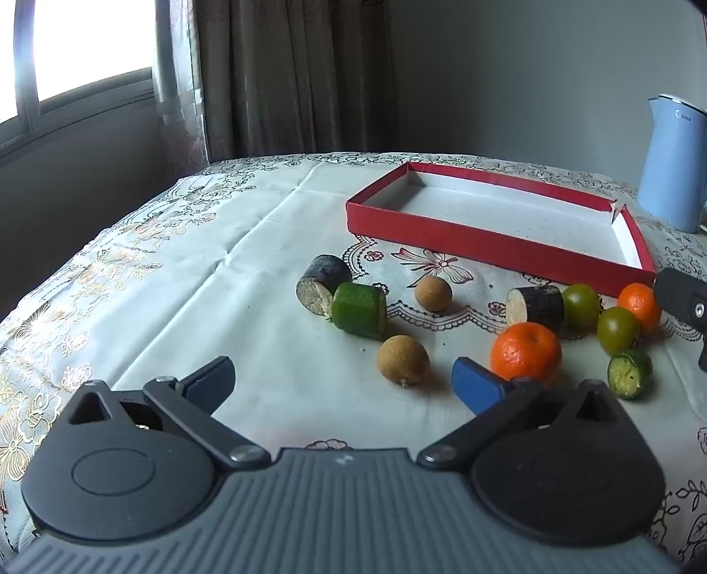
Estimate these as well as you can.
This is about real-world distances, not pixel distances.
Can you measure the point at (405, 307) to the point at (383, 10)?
The 3D distance between the point at (405, 307) and the point at (383, 10) comes to 53.9 inches.
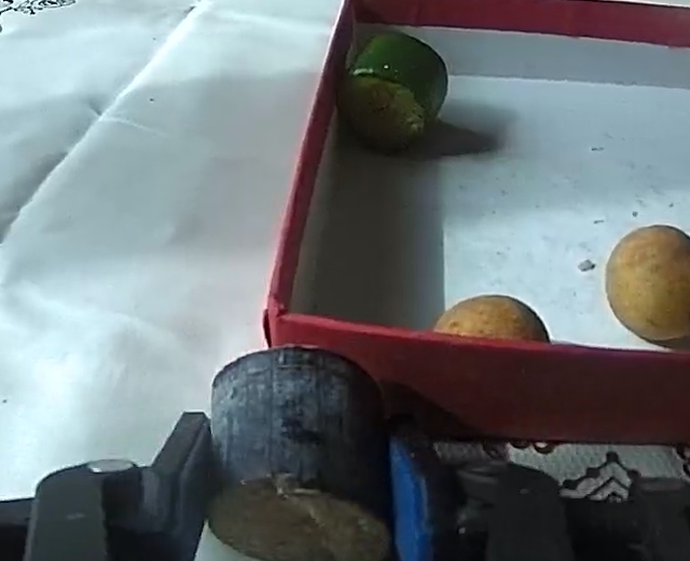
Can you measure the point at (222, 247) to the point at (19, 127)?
The 3D distance between the point at (222, 247) and the point at (19, 127) comes to 4.6 inches.
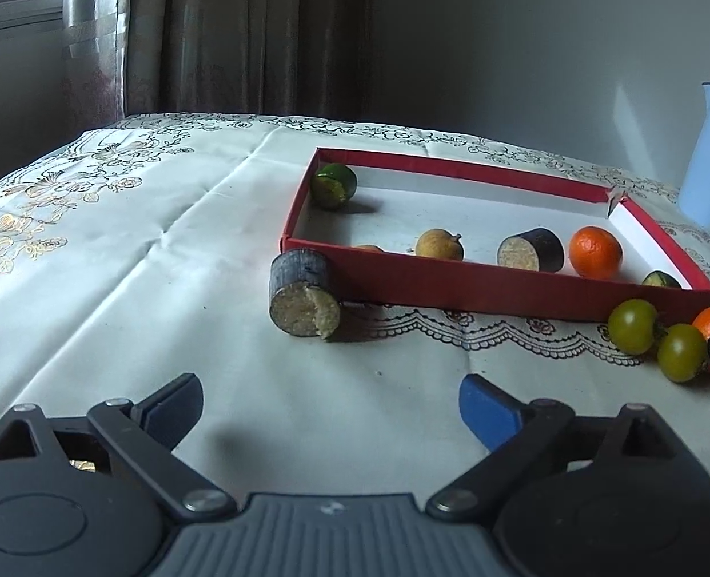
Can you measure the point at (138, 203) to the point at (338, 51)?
The 3D distance between the point at (138, 203) and the point at (338, 51) comes to 42.6 inches.
